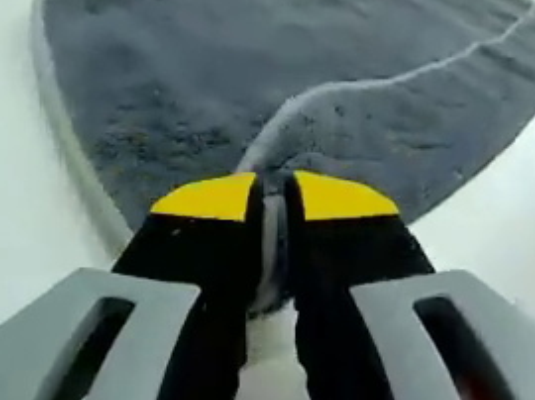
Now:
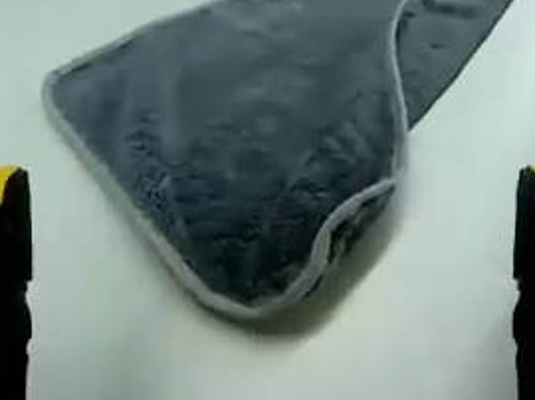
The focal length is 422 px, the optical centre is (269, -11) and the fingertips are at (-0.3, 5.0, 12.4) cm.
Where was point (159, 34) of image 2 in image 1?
out of view
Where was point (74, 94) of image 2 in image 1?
[66, 25]
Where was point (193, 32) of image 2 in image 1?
[228, 5]
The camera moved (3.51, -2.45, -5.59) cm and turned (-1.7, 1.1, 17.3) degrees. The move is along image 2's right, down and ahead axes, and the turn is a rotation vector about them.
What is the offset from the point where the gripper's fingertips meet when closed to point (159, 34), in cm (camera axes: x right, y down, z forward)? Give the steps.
Same point in image 1: out of view, so can't triangulate
Estimated depth ~ 36.3 cm
Right of the camera ~ -9.7 cm
Down from the camera ~ 4.0 cm
From the fingertips = (right, down, depth) - fingertips = (-9.7, 4.0, 36.3) - (-0.3, 5.0, 12.4) = (-9.4, -1.0, 23.9) cm
Would closing now pinch that exact spot? no
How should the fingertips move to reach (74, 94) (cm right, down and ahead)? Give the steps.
Same point in image 1: (66, 25)
Lens distortion: too large to triangulate
Estimated depth ~ 27.6 cm
Right of the camera ~ -14.2 cm
Down from the camera ~ 7.6 cm
From the fingertips = (right, down, depth) - fingertips = (-14.2, 7.6, 27.6) - (-0.3, 5.0, 12.4) = (-13.9, 2.6, 15.2) cm
Would closing now pinch that exact spot? no
